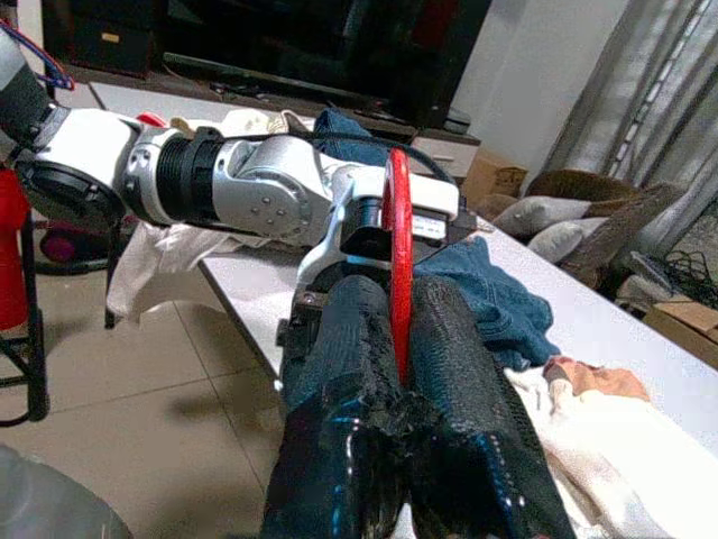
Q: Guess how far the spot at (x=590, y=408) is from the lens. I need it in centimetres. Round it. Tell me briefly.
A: It's 44 centimeters away.
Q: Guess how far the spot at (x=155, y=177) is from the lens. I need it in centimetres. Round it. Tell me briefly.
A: It's 29 centimeters away.
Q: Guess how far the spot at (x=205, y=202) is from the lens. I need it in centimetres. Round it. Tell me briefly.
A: It's 30 centimeters away.
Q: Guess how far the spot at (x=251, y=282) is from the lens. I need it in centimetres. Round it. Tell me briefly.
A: It's 55 centimeters away.
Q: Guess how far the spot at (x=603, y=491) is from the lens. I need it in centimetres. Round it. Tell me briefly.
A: It's 33 centimeters away.
